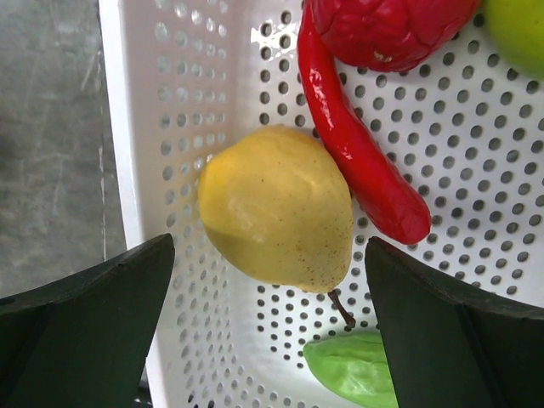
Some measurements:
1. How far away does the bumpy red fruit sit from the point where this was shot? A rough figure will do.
5 in.
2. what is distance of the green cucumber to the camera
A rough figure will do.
8 in.
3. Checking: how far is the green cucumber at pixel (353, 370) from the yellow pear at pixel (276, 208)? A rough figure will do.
5 in.
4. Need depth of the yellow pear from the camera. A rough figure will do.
5 in.
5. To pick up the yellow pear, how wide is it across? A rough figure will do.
3 in.
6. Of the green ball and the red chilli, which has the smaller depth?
The green ball.
